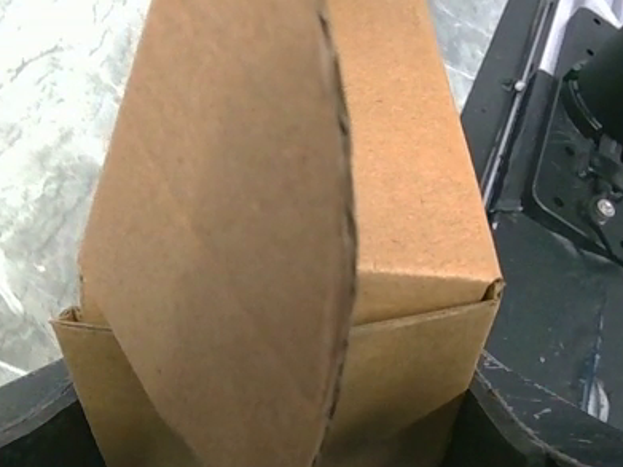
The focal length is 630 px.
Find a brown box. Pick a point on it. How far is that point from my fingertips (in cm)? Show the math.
Where the fingertips would meet: pixel (294, 327), depth ≈ 14.9 cm
Brown box: pixel (238, 207), depth ≈ 6.8 cm
Forward = object depth - fingertip depth = 6.8 - 14.9 = -8.1 cm
Right of the fingertips ≈ -0.3 cm
Down from the fingertips ≈ -2.3 cm
Distance = √(forward² + right² + down²) = √((-8.1)² + (-0.3)² + (-2.3)²) = 8.4 cm
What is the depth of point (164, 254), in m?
0.075
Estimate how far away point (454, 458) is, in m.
0.108
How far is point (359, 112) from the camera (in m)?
0.106
